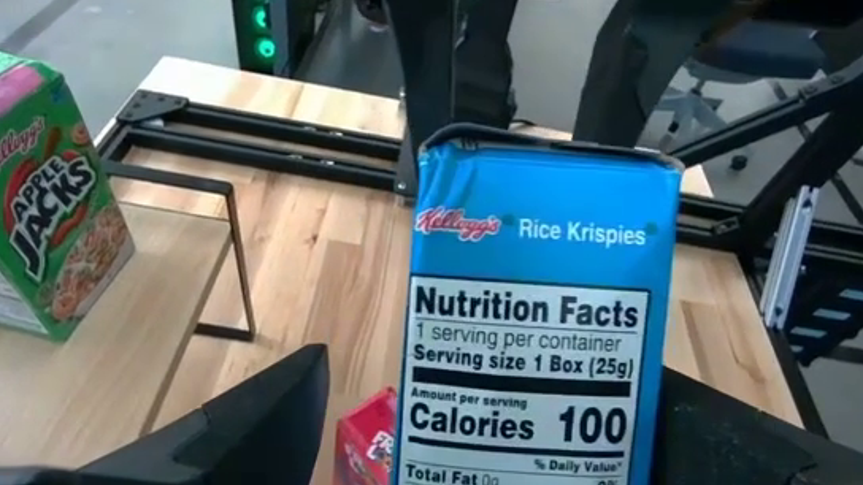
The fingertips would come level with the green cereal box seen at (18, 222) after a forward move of 0.12 m.
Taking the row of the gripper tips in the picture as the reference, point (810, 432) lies below it.
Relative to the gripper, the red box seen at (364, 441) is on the left.
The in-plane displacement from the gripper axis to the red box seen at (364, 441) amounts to 0.04 m to the left and 0.13 m down.
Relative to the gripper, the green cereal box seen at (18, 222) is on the left.
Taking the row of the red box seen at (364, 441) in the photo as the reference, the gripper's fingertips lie above it.
